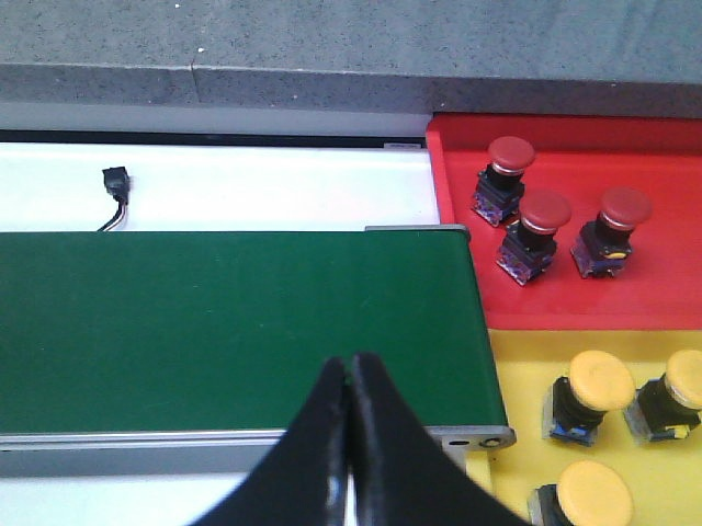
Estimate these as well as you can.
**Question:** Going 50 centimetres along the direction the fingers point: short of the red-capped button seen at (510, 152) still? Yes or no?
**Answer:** no

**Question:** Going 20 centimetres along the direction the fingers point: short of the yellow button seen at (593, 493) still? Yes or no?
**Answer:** no

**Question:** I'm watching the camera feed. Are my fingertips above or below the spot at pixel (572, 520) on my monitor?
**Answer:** above

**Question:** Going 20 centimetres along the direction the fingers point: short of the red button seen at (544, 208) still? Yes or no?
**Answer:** yes

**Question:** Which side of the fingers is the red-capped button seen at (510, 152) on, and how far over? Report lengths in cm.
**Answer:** right: 12.8

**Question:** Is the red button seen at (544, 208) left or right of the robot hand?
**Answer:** right

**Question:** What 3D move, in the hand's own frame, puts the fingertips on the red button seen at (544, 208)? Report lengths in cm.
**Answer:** right: 14.1, down: 4.2 and forward: 29.2

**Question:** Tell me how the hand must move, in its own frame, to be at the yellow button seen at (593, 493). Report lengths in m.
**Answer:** right: 0.121, down: 0.143 and forward: 0.120

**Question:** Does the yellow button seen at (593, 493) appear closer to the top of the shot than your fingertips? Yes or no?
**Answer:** no

